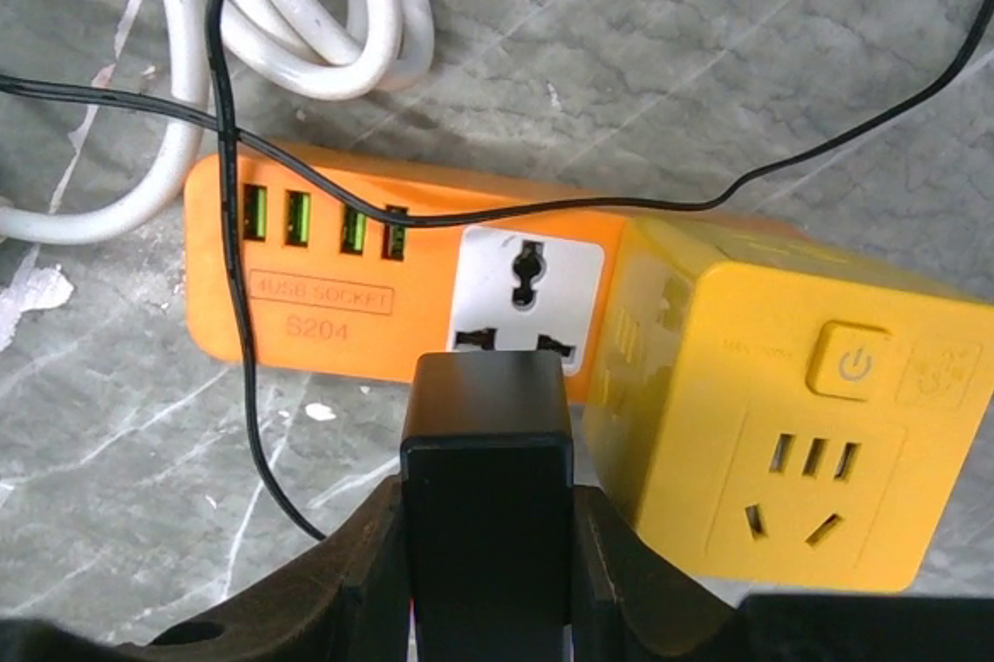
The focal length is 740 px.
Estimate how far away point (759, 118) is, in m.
0.195
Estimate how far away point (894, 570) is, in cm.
14.3
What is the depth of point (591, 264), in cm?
17.5
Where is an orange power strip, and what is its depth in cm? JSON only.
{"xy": [370, 293], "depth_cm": 17.4}
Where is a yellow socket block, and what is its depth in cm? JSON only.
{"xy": [795, 365], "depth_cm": 12.4}
